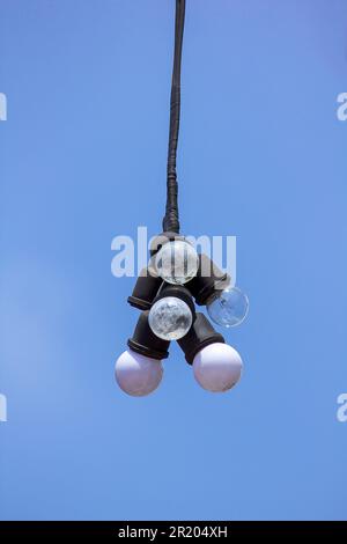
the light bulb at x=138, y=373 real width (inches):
1.7
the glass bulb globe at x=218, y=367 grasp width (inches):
1.8
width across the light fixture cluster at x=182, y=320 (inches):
5.4
